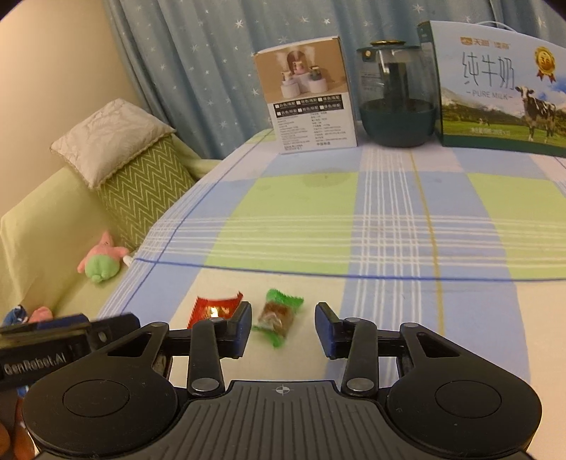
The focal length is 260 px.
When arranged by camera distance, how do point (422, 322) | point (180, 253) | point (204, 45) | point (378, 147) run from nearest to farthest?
point (422, 322), point (180, 253), point (378, 147), point (204, 45)

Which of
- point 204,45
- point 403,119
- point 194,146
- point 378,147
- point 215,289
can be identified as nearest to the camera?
point 215,289

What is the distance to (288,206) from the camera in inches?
12.41

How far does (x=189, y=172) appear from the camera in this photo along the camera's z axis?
3.723 feet

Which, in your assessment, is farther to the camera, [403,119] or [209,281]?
[403,119]

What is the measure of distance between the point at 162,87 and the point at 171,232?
3.610 ft

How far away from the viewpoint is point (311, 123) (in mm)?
395

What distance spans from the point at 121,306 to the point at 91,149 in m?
0.885

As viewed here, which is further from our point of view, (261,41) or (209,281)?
(261,41)

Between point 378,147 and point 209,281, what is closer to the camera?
point 209,281

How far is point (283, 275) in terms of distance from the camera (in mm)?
235

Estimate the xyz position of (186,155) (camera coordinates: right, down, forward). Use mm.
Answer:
(-452, -427, 1168)

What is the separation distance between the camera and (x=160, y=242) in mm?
333

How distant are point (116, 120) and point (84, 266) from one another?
0.621 m

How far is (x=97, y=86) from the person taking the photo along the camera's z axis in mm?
946

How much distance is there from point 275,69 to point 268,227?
0.847 feet

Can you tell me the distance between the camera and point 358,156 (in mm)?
371

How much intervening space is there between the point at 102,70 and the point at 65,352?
1.546 metres

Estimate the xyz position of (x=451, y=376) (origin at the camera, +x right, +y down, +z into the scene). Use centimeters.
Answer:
(4.5, 3.4, 5.3)

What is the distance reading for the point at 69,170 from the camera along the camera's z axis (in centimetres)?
81.4

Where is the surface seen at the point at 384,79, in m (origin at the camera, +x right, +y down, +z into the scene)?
(0.152, -0.242, 0.314)

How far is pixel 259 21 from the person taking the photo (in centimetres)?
61.2

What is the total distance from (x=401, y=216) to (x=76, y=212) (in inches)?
44.18
